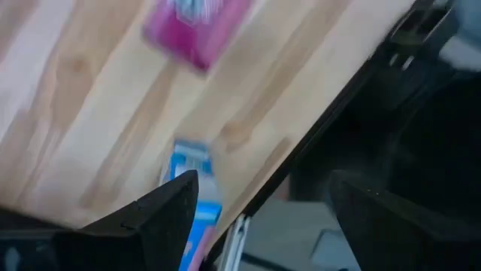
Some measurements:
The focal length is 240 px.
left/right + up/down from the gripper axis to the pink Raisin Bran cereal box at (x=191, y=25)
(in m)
Shift 0.038 m to the left and 0.067 m up.
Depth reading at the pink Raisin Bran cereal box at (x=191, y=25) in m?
0.129 m from the camera.
